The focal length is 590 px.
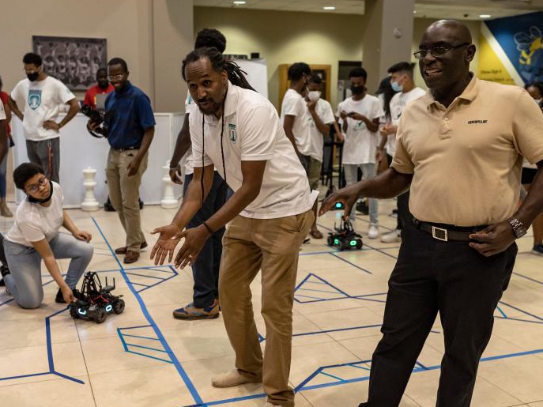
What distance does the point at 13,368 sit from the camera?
10.7ft

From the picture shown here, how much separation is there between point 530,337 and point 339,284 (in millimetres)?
1529

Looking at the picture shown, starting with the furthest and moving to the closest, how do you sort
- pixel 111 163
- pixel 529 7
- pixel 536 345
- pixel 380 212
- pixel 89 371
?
pixel 529 7 → pixel 380 212 → pixel 111 163 → pixel 536 345 → pixel 89 371

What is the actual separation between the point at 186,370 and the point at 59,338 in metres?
0.97

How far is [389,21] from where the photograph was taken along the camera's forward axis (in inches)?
419

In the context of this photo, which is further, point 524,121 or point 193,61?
point 193,61

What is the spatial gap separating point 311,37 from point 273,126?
37.8 feet

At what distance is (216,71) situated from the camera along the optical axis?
2.58 m

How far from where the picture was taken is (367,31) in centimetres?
1104

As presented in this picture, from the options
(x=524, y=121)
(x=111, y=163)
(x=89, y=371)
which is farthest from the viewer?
(x=111, y=163)

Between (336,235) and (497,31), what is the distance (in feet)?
32.7

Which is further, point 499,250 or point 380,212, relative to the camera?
point 380,212

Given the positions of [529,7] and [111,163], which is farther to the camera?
[529,7]

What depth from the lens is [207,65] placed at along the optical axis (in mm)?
2551

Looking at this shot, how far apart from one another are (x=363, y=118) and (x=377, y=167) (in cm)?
60

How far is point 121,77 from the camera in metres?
5.16

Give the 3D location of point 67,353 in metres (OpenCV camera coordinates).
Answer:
(-1.23, 0.91, 3.48)

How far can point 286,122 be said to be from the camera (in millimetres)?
5726

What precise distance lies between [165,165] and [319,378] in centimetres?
566

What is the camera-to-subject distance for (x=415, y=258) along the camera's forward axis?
2383 millimetres

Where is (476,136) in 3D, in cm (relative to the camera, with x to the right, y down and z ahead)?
(74, -24, 219)

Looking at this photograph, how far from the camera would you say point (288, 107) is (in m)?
5.73

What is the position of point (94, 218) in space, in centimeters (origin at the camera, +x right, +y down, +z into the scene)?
(-225, 19, 740)
